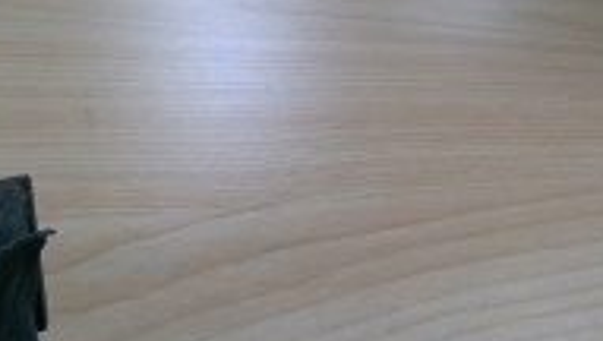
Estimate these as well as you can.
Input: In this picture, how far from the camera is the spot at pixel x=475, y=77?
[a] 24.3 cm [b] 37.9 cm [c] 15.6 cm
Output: [a] 24.3 cm
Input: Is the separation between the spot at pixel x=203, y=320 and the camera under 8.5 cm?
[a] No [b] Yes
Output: [a] No
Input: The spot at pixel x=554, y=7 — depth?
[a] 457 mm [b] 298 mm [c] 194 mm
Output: [b] 298 mm
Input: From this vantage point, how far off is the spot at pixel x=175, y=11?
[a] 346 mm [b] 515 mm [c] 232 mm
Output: [c] 232 mm
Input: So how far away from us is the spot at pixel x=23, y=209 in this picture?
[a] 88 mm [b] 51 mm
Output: [a] 88 mm
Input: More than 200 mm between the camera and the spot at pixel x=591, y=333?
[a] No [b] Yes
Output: [a] No
